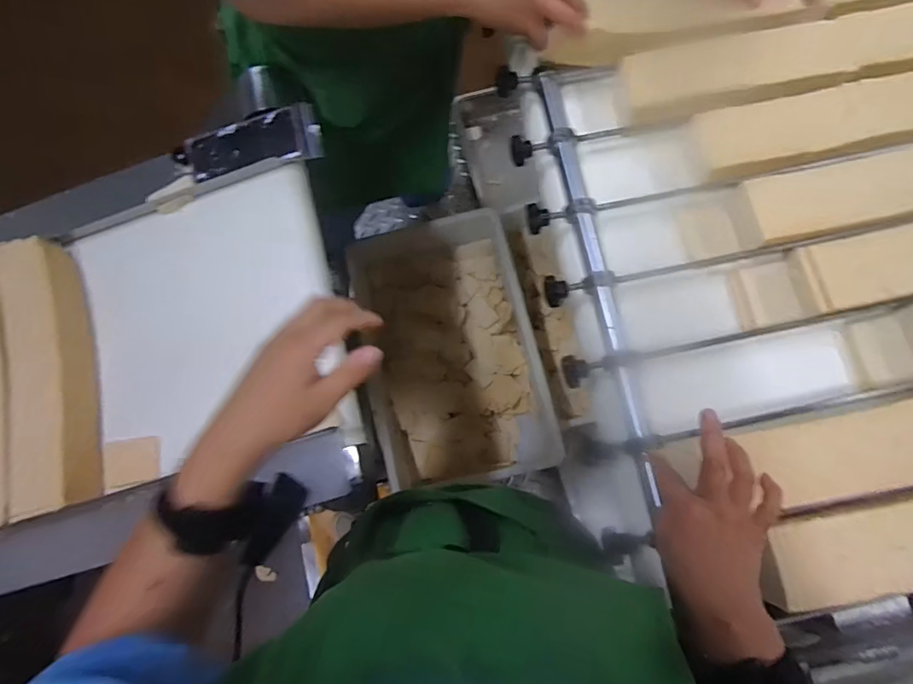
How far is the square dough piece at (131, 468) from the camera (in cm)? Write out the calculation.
Edge pixels: (102, 465), (159, 465)
Real size ≈ 8.0 cm
Size in pixels = 159 − 102 = 57 px
Focal length ≈ 500 px
Distance = focal length × real size ÷ size in pixels = 500 × 8.0 ÷ 57 = 70.2 cm
